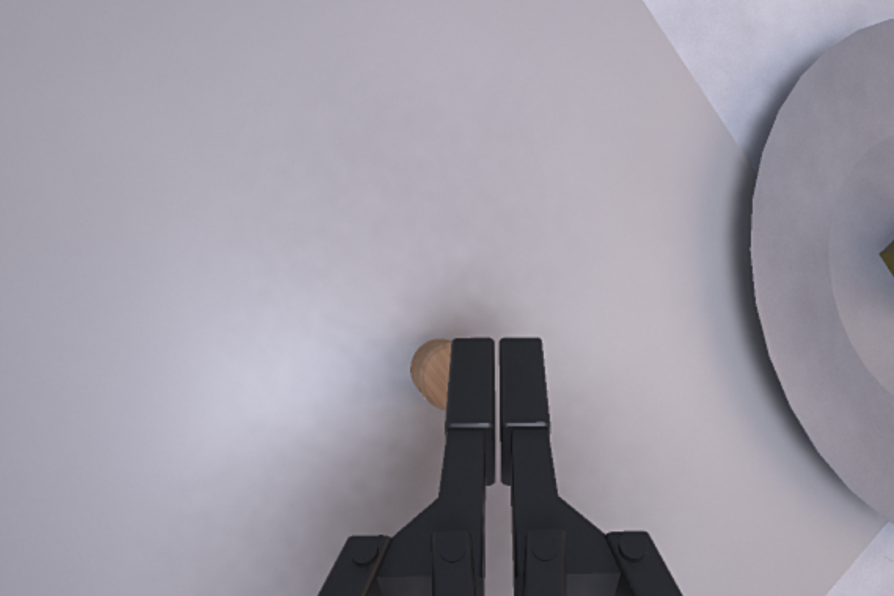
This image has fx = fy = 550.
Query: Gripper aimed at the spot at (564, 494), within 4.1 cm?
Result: nope
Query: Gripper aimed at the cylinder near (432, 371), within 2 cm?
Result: nope
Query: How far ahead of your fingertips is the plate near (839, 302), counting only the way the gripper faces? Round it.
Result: about 0.09 m
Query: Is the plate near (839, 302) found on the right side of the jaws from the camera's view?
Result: yep
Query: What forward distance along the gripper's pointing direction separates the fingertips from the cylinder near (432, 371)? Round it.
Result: about 0.02 m
